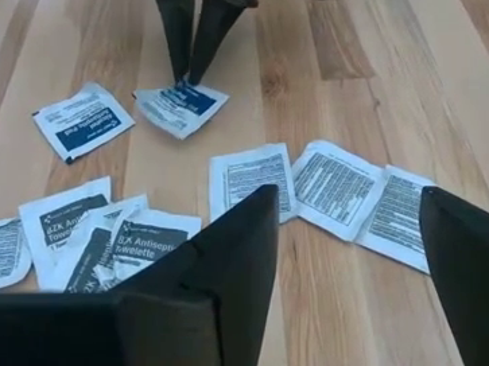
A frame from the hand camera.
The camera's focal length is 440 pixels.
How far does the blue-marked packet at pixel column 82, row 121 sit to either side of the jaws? 16.0 cm left
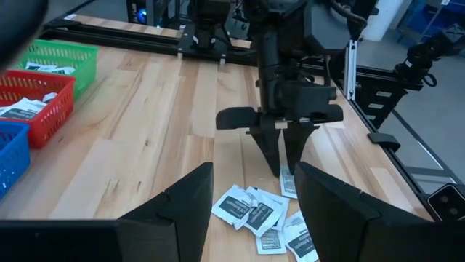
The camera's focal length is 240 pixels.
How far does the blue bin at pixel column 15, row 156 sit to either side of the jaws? 25.4 cm left
